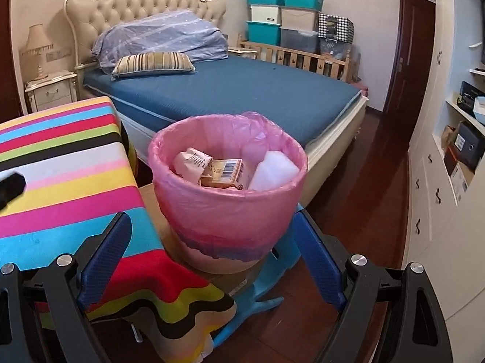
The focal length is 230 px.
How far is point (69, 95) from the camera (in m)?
1.509
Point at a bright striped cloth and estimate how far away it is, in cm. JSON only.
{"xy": [68, 153], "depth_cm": 32.6}
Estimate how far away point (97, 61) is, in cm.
169.5
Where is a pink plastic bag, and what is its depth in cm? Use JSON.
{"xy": [232, 224], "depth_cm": 23.9}
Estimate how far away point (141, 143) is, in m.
1.123
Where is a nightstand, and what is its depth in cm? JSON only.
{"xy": [56, 89], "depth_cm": 139.8}
